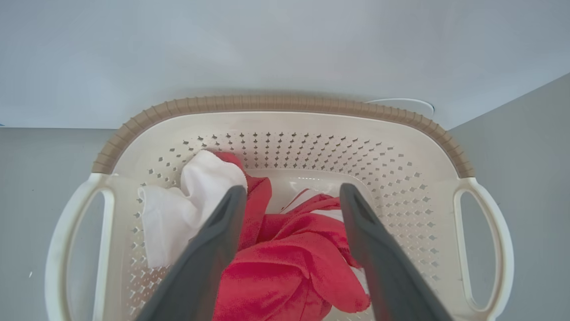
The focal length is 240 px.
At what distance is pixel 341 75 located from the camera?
22.8cm

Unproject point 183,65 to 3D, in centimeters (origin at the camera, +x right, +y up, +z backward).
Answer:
(-8.1, 7.6, -19.9)

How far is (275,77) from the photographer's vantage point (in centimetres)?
22.1

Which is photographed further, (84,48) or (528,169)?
(528,169)

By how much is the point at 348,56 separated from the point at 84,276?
304mm

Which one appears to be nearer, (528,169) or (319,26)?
(319,26)

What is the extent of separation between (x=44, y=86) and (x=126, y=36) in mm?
120

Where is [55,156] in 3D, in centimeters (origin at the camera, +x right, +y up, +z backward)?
(-27.8, 0.5, -29.4)

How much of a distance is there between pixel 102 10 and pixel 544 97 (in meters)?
0.69

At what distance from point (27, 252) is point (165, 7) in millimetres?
326

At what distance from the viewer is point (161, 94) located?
0.770 ft

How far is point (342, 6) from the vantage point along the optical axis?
151 millimetres

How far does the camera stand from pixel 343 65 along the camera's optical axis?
0.21 meters

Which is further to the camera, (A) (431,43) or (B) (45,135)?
(B) (45,135)

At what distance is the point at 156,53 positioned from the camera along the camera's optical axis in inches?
7.26

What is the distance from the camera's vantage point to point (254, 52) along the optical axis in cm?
19.1

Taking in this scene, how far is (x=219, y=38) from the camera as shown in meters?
0.17
